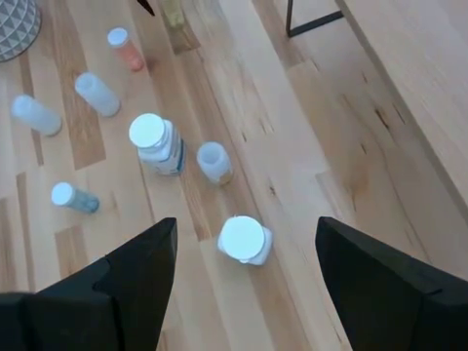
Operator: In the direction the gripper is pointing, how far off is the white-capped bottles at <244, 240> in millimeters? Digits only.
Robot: 149
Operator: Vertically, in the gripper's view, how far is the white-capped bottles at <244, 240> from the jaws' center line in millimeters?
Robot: down 96
